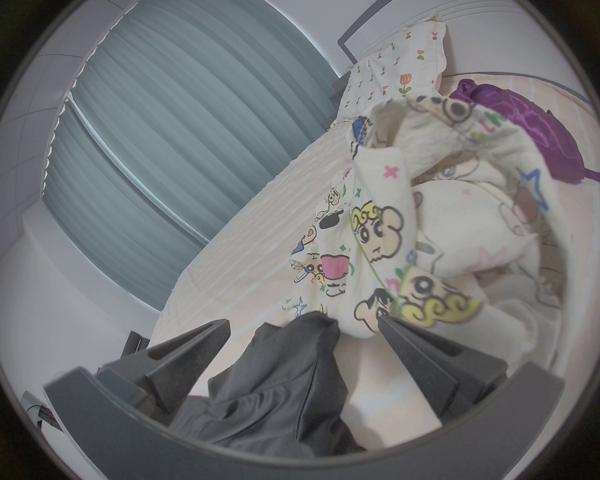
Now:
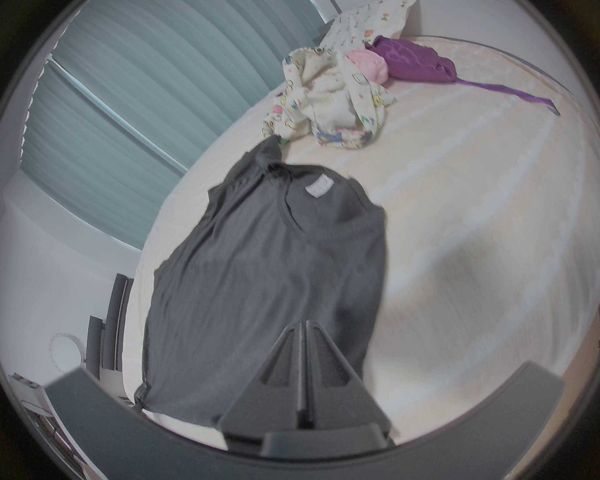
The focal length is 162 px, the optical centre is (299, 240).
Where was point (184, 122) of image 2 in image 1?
[203, 191]
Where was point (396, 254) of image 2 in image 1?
out of view
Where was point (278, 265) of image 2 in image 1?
out of view
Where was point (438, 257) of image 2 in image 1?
out of view
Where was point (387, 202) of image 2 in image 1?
out of view
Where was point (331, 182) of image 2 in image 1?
out of view
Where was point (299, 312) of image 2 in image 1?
out of view
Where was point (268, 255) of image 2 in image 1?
out of view
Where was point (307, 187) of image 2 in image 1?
out of view
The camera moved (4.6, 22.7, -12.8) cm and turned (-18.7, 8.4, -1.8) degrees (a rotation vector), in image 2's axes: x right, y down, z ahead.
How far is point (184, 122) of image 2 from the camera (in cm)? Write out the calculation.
Match in image 1: (203, 191)
Lens distortion: too large to triangulate
Depth ≈ 100.3 cm
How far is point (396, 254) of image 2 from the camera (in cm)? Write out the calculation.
Match in image 1: out of view, so can't triangulate
Depth ≈ 12.0 cm
